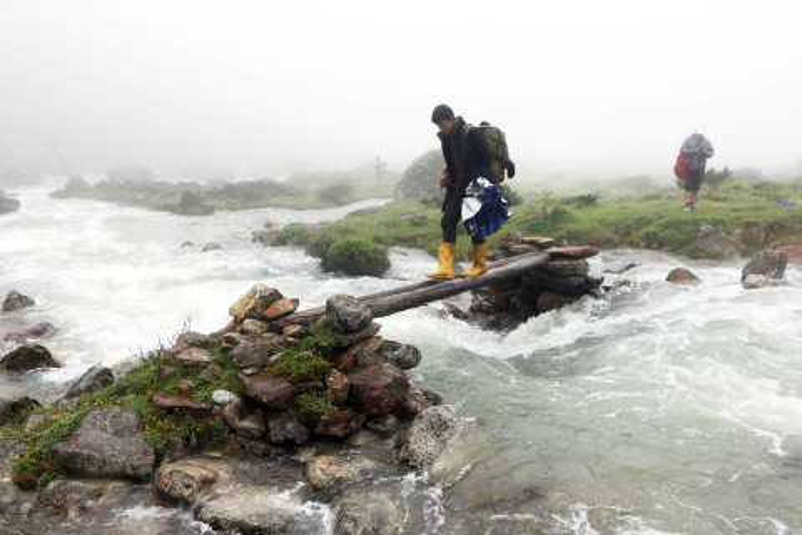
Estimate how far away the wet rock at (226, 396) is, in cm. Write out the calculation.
Edge pixels: (211, 397), (237, 397)
Real size ≈ 36.5 cm
Size in pixels = 237 - 211 = 26 px
Focal length ≈ 500 px
Distance from the camera = focal length · real size / size in pixels = 500 · 36.5 / 26 = 701.9 cm
